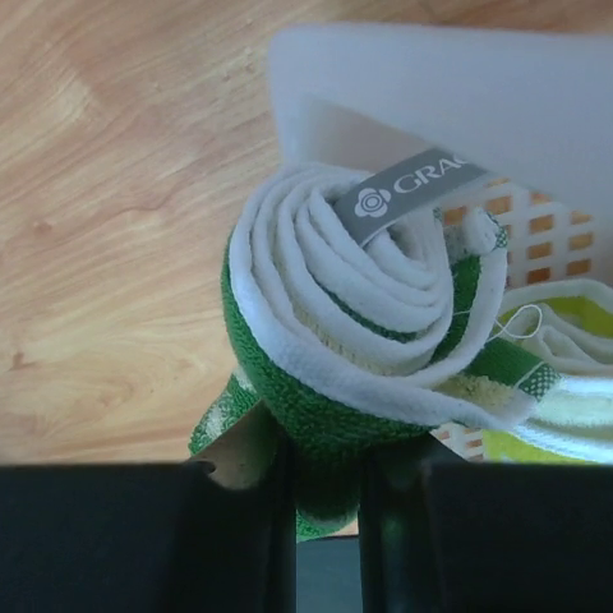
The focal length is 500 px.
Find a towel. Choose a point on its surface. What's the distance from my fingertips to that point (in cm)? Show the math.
Where the fingertips would meet: pixel (330, 372), depth: about 14.9 cm
Towel: pixel (363, 345), depth: about 8.7 cm
Ahead = object depth - fingertip depth = 8.7 - 14.9 = -6.2 cm
Right of the fingertips: about 0.6 cm
Down from the fingertips: about -1.3 cm
Straight-line distance = sqrt(ahead^2 + right^2 + down^2) = sqrt((-6.2)^2 + 0.6^2 + (-1.3)^2) = 6.4 cm
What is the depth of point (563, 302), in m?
0.163
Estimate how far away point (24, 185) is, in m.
0.202
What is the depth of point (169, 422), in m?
0.291
